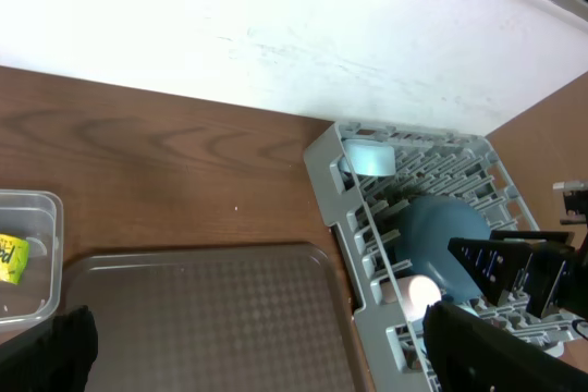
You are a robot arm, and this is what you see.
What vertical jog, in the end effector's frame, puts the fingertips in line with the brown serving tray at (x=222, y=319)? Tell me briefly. The gripper should go 29.6 cm down.
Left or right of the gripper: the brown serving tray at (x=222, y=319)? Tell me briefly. Left, I think.
